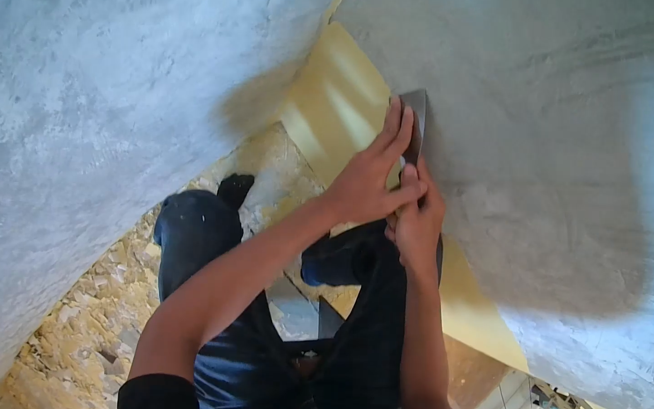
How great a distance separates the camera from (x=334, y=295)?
0.913 metres

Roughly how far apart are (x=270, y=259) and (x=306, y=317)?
665 mm

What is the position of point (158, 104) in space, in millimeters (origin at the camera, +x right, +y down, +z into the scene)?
(-206, -124, 281)

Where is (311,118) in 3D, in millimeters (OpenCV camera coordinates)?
(-37, -201, 631)

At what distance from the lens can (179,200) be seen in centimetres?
31.2

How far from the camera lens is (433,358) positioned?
320 mm

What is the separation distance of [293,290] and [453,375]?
915 mm

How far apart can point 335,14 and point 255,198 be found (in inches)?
24.72

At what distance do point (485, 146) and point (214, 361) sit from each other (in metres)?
0.428

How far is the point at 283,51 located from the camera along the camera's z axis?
1.242ft

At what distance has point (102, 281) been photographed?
2.175 ft

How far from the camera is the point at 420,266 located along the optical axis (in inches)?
12.44

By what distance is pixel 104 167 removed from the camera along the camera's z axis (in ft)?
0.959

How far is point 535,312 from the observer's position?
32.1cm

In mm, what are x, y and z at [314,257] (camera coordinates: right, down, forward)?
(-33, 145, 755)

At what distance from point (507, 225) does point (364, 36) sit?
305 millimetres

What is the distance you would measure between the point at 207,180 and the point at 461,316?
31.05 inches

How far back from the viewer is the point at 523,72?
17.5cm
